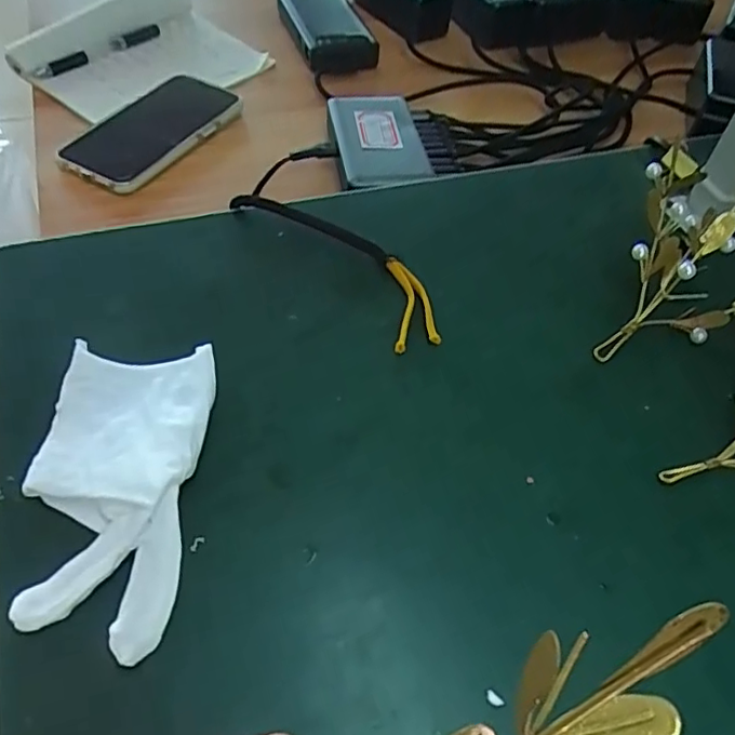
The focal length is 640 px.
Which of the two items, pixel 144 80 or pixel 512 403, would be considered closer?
pixel 512 403

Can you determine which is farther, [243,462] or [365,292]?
[365,292]

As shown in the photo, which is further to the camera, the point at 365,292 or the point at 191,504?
the point at 365,292

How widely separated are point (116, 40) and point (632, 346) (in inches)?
22.68

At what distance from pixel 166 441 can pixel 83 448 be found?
0.041m

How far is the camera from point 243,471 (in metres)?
0.333

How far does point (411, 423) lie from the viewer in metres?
0.363

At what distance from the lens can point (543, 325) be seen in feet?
1.367

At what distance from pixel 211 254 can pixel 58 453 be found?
169 millimetres

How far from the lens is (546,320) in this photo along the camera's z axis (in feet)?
1.375

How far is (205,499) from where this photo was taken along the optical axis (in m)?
0.319

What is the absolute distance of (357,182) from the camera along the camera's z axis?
49.5 cm

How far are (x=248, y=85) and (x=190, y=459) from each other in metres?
0.471

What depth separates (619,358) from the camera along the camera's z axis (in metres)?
0.403

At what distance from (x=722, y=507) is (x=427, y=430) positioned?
0.529 feet

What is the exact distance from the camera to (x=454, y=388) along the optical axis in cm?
37.8

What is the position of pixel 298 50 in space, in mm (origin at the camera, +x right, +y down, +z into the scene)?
(-78, -362, 731)

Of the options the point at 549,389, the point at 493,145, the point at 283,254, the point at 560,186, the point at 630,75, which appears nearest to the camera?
the point at 549,389

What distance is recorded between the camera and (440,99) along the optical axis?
624 mm

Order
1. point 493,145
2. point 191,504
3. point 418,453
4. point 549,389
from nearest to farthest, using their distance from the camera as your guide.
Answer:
1. point 191,504
2. point 418,453
3. point 549,389
4. point 493,145

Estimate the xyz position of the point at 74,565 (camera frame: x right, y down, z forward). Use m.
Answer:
(-0.133, 0.090, 0.291)

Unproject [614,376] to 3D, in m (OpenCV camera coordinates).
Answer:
(0.152, 0.006, 0.395)

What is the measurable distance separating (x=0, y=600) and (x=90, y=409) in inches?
3.80
